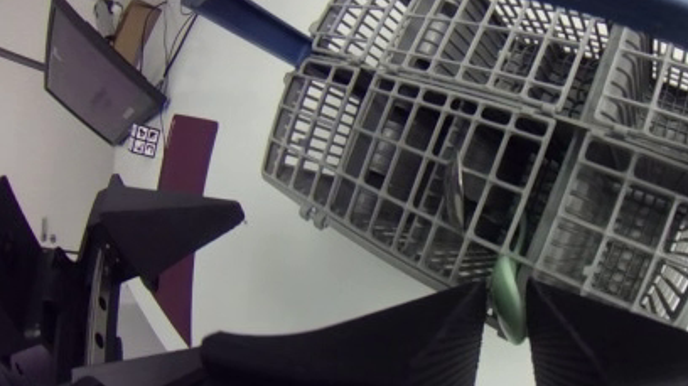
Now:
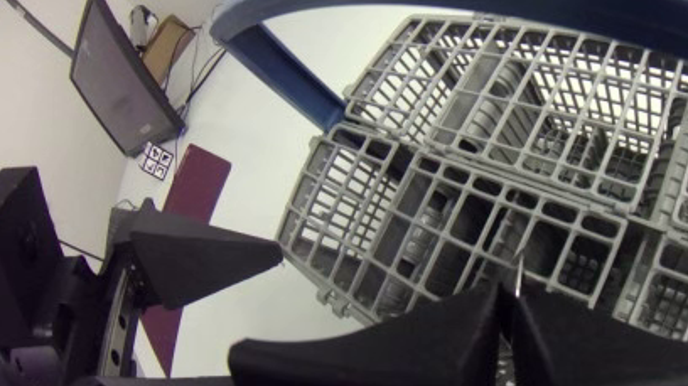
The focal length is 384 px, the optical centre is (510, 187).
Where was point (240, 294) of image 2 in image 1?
[243, 243]
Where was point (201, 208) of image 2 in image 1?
[195, 171]
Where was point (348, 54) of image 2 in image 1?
out of view
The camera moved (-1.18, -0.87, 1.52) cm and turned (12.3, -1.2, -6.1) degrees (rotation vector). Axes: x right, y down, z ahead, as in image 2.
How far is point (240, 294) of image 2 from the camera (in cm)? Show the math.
In image 1: (243, 243)
Lens distortion: too large to triangulate
Estimated depth: about 33.2 cm
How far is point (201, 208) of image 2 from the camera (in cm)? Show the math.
In image 1: (195, 171)
Lens distortion: too large to triangulate
Estimated depth: about 42.6 cm
